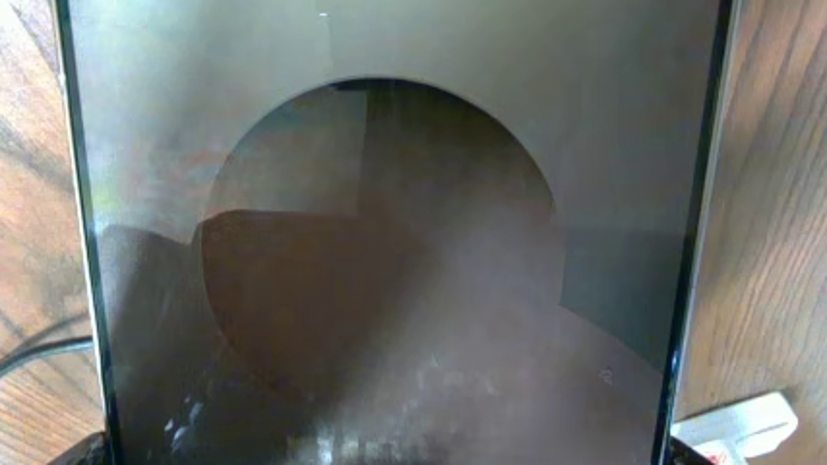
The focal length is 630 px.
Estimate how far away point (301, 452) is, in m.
0.086
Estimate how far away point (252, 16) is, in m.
0.072
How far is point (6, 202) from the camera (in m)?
0.211
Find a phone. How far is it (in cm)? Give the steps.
Position in the image: (392, 84)
Edge pixels: (86, 249), (694, 249)
Size in pixels = 694 - 86 = 608 px
True size: about 7.6 cm
Depth = focal length * true size / size in pixels = 630 * 7.6 / 608 = 7.9 cm
